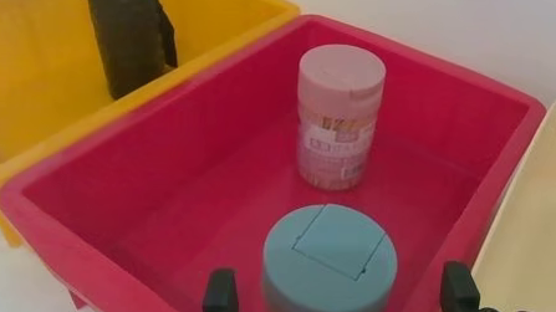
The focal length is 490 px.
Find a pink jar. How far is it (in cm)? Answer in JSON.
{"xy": [340, 81], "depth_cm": 26.5}
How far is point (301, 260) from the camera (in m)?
0.174
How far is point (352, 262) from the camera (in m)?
0.175
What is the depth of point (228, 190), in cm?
30.9
